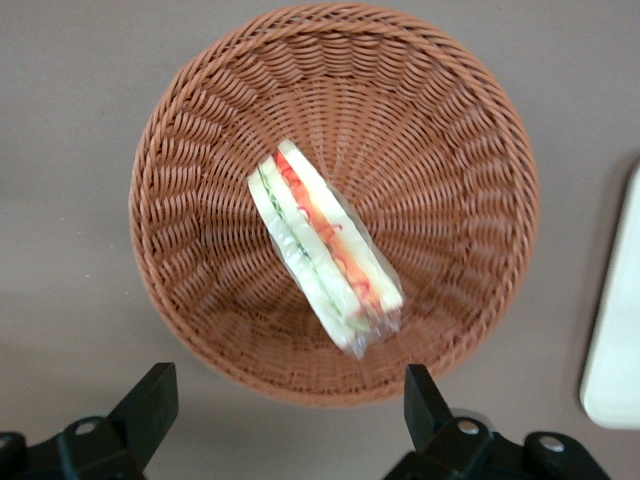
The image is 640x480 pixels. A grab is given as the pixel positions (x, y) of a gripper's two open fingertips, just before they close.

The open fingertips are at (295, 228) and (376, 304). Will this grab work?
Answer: No

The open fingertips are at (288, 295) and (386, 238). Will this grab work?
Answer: Yes

